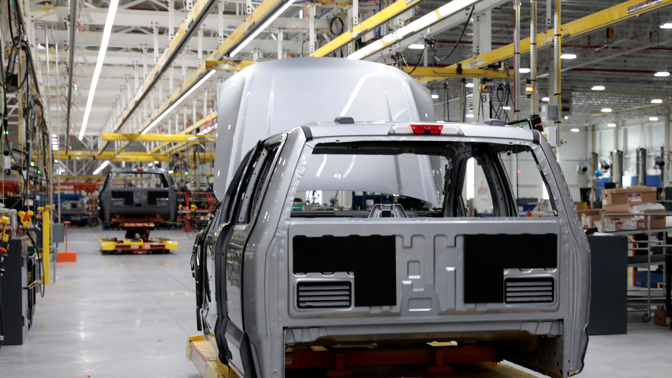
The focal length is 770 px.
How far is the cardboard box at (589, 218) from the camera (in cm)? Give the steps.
Edge pixels: (578, 217), (601, 217)
Real span ≈ 28.8 cm
Apparent span = 601 − 578 = 23 px
Distance from the camera = focal length × real span ÷ apparent span = 770 × 28.8 ÷ 23 = 964.2 cm
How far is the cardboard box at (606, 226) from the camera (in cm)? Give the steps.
Edge pixels: (595, 226), (616, 226)
Real span ≈ 24.5 cm
Apparent span = 616 − 595 = 21 px
Distance from the camera = focal length × real span ÷ apparent span = 770 × 24.5 ÷ 21 = 898.3 cm
